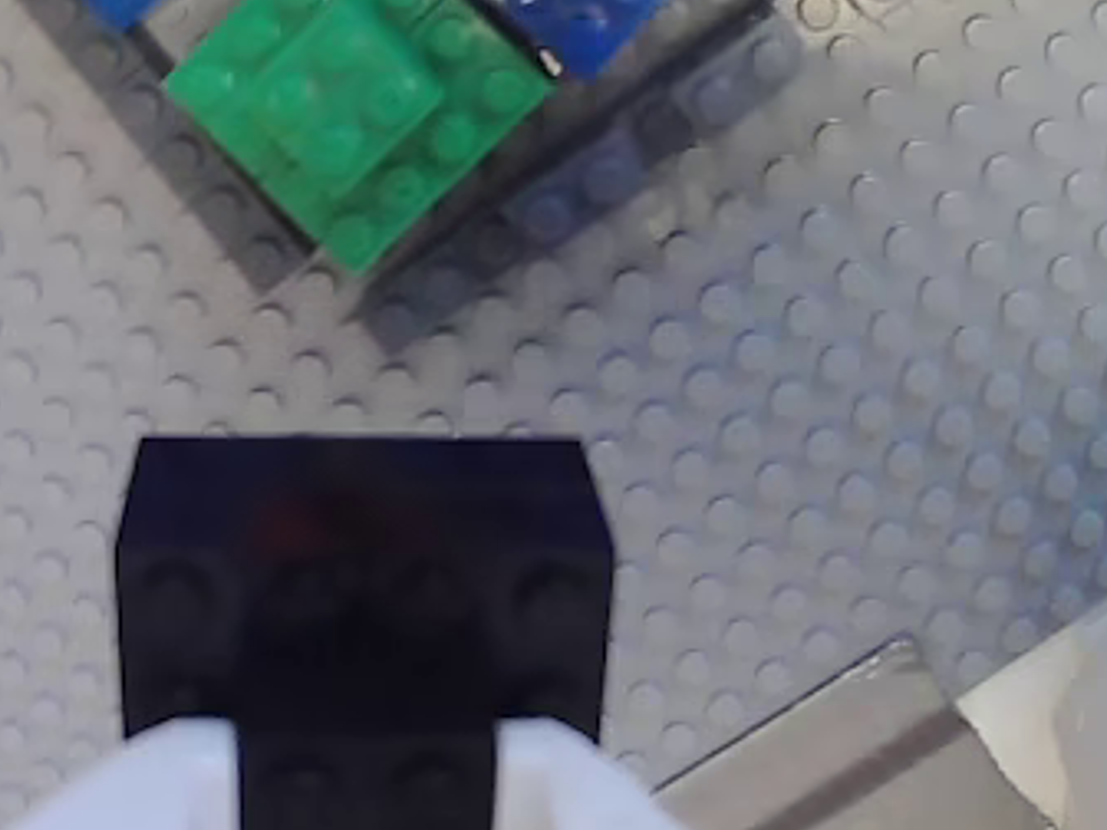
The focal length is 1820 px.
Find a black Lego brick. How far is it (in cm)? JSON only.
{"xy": [370, 601], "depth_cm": 11.8}
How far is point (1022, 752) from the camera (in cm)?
23.8
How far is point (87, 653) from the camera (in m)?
0.262
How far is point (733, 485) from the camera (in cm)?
23.5
